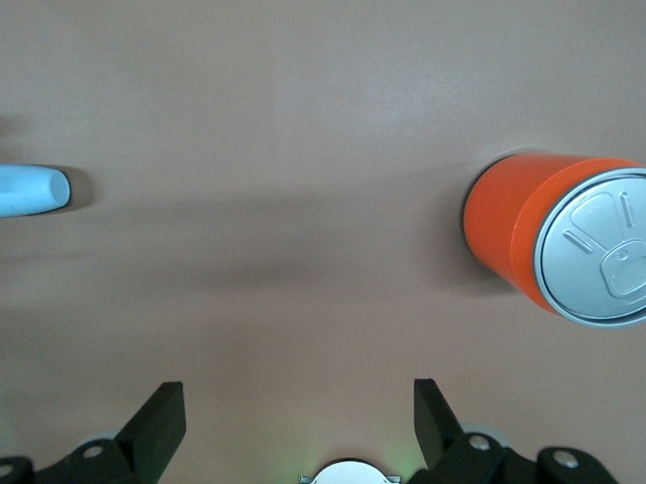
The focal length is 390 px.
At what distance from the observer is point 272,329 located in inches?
25.12

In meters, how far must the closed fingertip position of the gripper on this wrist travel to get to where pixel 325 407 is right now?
0.557

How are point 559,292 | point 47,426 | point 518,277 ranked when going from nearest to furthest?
point 559,292 < point 518,277 < point 47,426

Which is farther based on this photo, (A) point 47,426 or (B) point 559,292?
(A) point 47,426

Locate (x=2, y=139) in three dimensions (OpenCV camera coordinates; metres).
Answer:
(-0.476, -0.153, 0.570)

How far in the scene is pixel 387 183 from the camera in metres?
0.574

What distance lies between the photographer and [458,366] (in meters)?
0.647

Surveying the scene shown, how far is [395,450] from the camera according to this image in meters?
0.693

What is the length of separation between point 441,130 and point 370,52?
14.5cm

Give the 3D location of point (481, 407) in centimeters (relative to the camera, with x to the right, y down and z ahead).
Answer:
(26.8, 28.2, 66.5)

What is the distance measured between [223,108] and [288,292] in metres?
0.292

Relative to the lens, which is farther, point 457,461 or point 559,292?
point 559,292

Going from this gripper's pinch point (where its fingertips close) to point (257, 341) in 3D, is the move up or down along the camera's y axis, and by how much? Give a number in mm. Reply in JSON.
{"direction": "down", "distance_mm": 102}

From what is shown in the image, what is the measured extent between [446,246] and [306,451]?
0.441 metres

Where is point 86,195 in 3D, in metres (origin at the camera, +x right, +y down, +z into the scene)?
(-0.363, -0.074, 0.588)

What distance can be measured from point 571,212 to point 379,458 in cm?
54.6

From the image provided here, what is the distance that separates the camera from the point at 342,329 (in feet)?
2.084

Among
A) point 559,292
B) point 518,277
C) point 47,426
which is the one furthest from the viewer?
point 47,426

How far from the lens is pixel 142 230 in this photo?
60.0 centimetres

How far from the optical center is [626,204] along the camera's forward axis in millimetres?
370

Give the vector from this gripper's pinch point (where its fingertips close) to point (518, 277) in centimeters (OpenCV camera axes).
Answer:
(22.2, -2.2, 26.2)

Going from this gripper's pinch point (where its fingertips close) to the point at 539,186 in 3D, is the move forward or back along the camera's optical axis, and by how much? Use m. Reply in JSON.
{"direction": "forward", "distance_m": 0.245}

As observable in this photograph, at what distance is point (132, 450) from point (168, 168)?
522 mm

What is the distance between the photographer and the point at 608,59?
1.722 feet

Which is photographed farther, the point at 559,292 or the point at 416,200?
the point at 416,200

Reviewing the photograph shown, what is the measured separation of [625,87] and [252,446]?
81.2cm

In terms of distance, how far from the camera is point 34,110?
55.9cm
